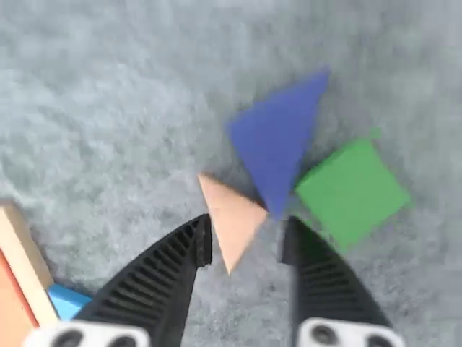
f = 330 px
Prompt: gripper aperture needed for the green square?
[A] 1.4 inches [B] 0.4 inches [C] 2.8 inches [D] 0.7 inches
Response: [A]

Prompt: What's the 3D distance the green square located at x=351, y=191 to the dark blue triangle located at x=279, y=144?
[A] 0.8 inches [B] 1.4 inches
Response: [B]

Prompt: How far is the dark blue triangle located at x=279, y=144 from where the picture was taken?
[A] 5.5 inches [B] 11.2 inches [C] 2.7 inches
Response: [A]

